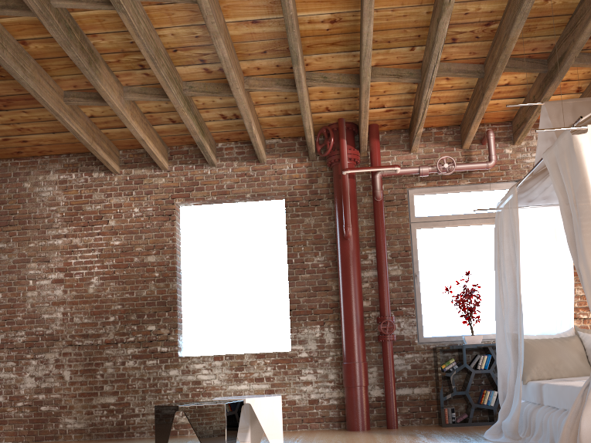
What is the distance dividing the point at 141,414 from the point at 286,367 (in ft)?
5.64

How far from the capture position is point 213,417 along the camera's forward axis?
4.40 m

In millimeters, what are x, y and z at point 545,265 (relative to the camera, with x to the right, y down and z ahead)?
(2316, 406, 6298)

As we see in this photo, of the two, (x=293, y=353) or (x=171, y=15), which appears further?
(x=293, y=353)

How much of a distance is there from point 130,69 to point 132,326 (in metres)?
2.98

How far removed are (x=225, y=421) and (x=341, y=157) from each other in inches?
151

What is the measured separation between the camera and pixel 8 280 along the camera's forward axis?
26.3ft

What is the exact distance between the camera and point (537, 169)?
566cm

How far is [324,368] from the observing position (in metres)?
7.51

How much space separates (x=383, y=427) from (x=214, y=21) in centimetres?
455

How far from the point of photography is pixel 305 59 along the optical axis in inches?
248

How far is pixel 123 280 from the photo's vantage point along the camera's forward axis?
7.92m

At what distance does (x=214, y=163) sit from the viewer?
7994 mm

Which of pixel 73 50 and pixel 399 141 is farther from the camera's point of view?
pixel 399 141

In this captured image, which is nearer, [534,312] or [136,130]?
[534,312]

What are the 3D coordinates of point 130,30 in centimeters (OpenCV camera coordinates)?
(-124, -143, 523)

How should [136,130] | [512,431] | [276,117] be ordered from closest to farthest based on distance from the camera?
[512,431] < [136,130] < [276,117]

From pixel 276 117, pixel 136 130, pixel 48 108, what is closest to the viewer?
pixel 48 108

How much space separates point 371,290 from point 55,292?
369 centimetres

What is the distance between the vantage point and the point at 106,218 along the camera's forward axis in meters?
8.09

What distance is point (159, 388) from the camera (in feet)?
25.0

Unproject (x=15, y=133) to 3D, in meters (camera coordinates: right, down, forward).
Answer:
(-3.09, -0.97, 7.62)

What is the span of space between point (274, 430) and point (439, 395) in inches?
103
